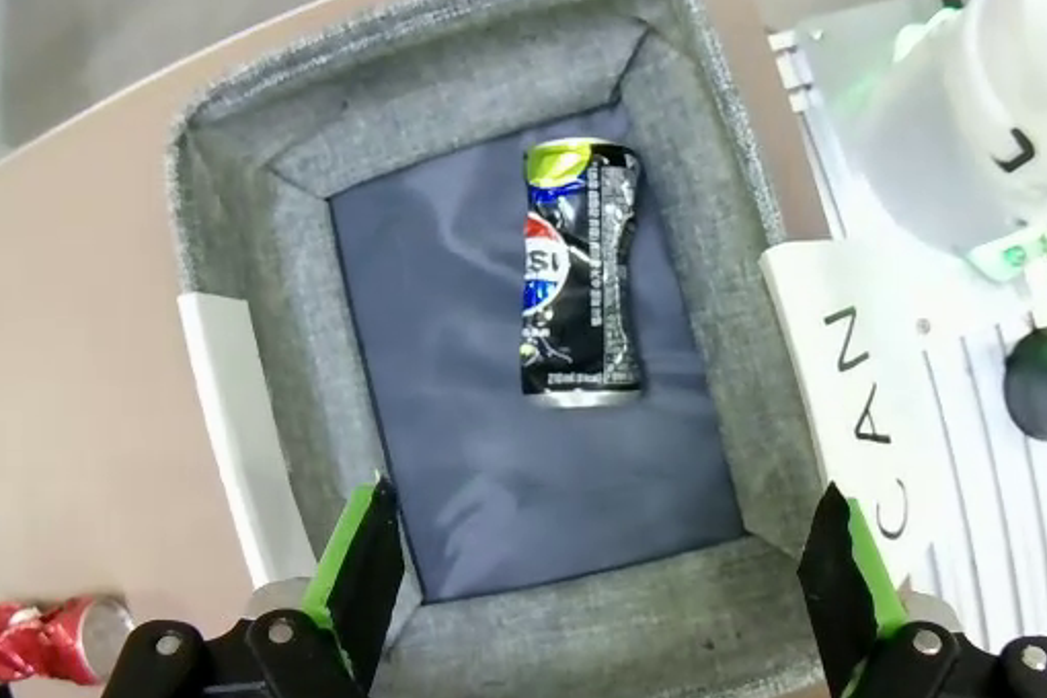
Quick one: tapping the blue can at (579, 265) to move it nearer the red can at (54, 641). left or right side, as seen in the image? right
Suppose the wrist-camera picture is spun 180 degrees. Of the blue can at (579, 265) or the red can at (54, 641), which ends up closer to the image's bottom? the blue can
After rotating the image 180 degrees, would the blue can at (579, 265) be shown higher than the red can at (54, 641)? no
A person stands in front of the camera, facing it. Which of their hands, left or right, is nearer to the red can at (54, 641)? right
